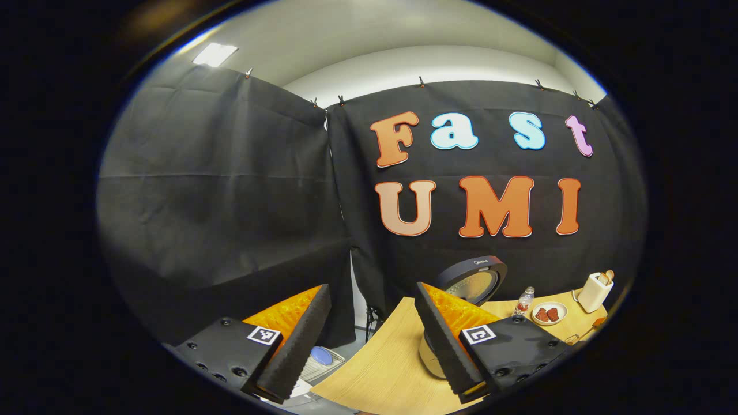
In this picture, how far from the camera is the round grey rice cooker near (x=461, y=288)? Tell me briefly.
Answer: Estimated at 0.382 metres.
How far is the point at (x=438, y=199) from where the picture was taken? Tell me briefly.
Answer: 0.809 metres from the camera.
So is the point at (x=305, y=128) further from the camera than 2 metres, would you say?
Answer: No
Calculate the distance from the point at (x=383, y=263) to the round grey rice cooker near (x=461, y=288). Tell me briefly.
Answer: Looks like 0.733 metres.
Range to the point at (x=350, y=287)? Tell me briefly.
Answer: Close to 1.057 metres.
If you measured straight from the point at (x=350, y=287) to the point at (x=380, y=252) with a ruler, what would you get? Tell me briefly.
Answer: My estimate is 0.321 metres.
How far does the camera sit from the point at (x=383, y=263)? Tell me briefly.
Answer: Looks like 1.085 metres.
